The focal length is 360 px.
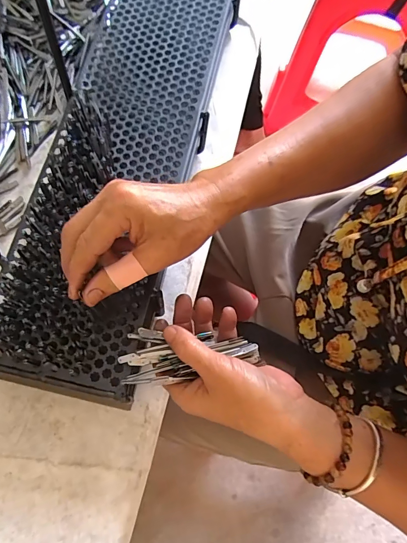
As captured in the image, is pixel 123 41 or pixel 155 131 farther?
pixel 123 41

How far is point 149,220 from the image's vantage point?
9.95 inches

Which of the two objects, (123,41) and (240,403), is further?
(123,41)

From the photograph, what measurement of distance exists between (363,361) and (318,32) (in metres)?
0.977

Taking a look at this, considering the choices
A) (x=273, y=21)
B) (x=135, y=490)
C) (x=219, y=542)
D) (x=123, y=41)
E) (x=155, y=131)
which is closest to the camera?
(x=135, y=490)

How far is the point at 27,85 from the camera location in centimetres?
47.8

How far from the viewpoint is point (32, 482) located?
0.292 m

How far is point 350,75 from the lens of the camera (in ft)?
4.668

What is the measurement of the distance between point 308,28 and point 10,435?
1175 mm

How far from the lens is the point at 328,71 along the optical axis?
4.517ft

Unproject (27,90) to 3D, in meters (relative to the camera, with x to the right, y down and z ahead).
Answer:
(-0.231, -0.227, 0.476)

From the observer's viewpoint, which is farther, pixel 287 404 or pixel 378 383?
pixel 378 383

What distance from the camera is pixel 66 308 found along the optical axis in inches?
11.91

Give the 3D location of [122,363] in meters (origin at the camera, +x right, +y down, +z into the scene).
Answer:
(-0.068, 0.079, 0.282)

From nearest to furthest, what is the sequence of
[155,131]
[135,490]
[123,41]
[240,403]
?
[240,403]
[135,490]
[155,131]
[123,41]

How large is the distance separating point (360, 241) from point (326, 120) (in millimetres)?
110

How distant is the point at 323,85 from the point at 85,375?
1.429m

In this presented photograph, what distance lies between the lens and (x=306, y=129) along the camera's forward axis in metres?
0.327

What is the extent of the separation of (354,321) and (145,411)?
0.216m

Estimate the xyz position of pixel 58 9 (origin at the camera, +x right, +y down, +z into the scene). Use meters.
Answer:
(-0.203, -0.350, 0.527)

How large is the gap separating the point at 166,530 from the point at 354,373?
0.726 meters

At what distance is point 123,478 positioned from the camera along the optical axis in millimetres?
299

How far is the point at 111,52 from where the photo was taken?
0.437m
